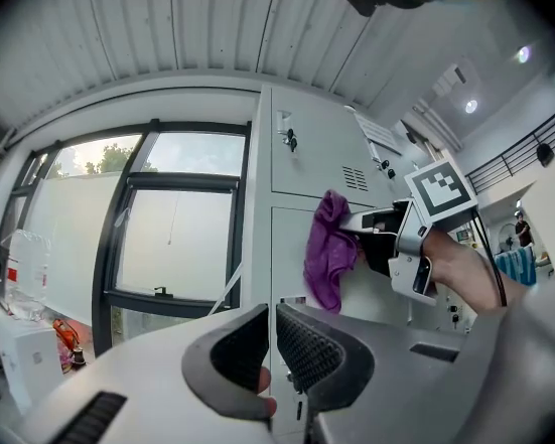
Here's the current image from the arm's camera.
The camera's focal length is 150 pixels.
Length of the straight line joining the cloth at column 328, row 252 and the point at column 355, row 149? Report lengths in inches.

approximately 13.1 inches

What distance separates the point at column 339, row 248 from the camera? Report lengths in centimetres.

approximately 22.8 centimetres

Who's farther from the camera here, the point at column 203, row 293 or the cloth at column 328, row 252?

the point at column 203, row 293

